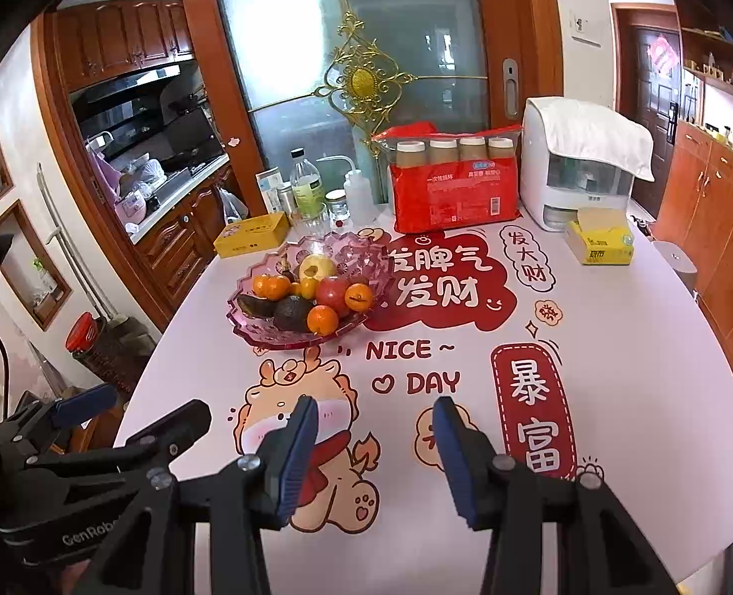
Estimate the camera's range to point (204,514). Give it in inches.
Close to 2.4 inches.
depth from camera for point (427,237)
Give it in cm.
The camera is 63.3 centimetres from point (427,237).
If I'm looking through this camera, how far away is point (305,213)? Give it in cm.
Close to 72.0 centimetres.
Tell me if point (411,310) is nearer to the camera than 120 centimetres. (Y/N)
Y
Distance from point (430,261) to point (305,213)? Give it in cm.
Looks like 33.8 centimetres.
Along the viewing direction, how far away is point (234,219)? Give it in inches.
The camera is 68.6 inches from point (234,219).
